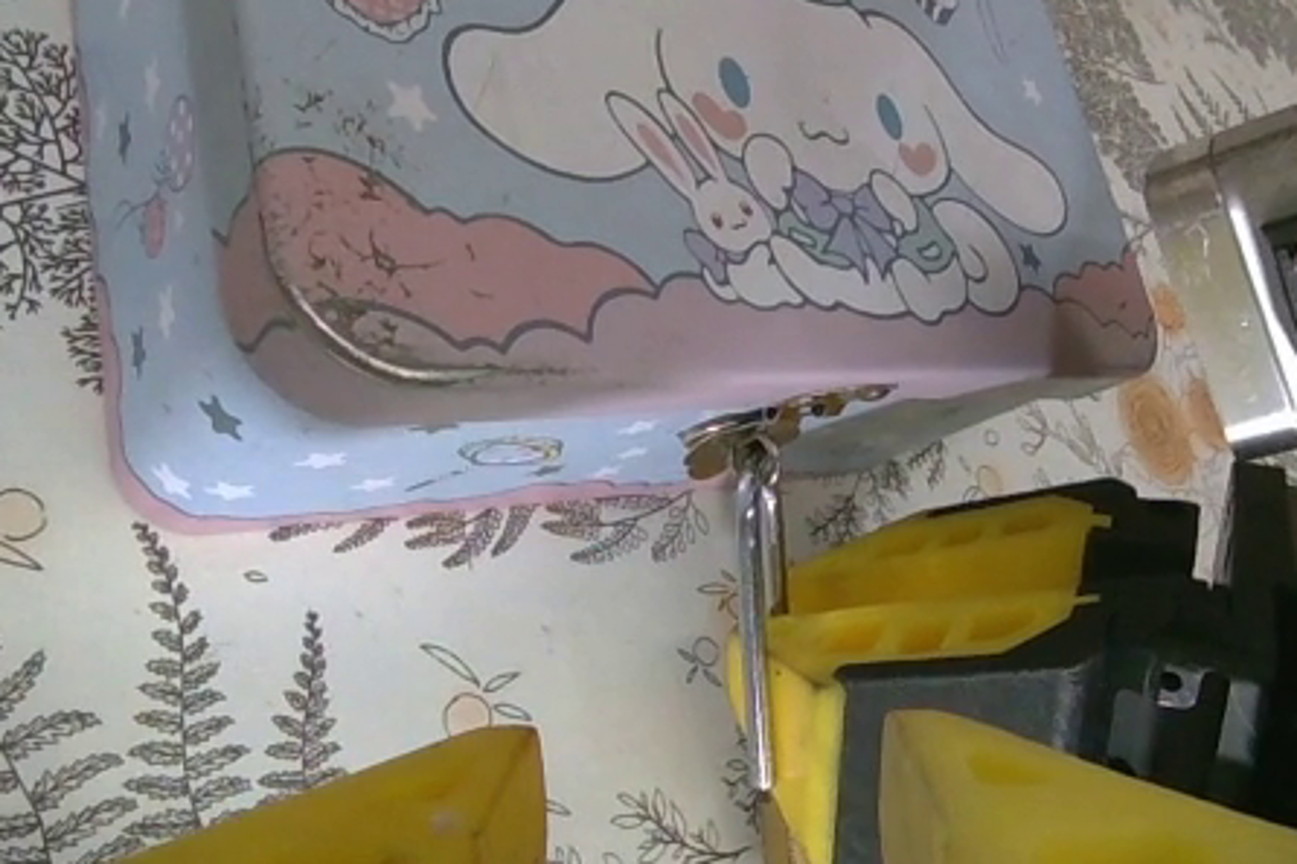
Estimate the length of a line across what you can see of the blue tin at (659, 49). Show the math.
Actual size ≈ 17.9 cm
Endpoints: (85, 104), (1046, 13)
Size in the image = √((1046 − 85)² + (104 − 13)²) = 965 px
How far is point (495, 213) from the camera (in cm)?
13.1
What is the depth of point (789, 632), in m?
0.19
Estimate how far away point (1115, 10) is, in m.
0.46
